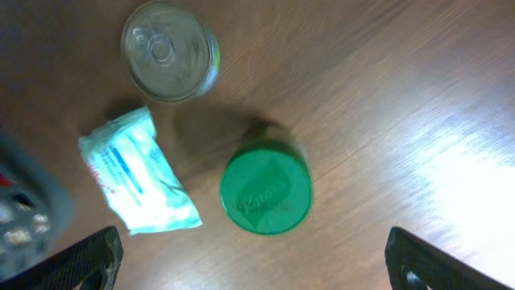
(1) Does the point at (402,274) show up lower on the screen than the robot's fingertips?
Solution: Yep.
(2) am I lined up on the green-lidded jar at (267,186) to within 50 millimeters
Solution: yep
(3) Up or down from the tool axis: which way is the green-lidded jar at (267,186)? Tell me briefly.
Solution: It's down.
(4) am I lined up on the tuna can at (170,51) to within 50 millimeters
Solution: nope
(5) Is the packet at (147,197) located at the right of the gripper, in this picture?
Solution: nope
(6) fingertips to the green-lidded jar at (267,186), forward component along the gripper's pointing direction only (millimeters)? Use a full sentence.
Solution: The approach depth from the fingertips to the green-lidded jar at (267,186) is about 79 millimeters.
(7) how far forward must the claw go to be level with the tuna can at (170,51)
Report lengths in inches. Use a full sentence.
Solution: For the fingertips to be even with the tuna can at (170,51), the arm must advance 6.0 inches.
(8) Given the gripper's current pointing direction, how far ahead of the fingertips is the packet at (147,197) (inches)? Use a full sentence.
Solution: The gripper's remaining advance to be level with the packet at (147,197) is 5.0 inches.
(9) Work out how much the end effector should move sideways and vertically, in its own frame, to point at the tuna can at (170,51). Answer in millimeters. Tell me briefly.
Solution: Go 70 millimeters left and 51 millimeters up.
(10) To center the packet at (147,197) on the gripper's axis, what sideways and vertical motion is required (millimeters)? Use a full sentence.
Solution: It's 101 millimeters left and 75 millimeters down in the gripper's frame.
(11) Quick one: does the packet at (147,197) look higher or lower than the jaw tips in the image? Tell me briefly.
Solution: The packet at (147,197) is higher in the image.
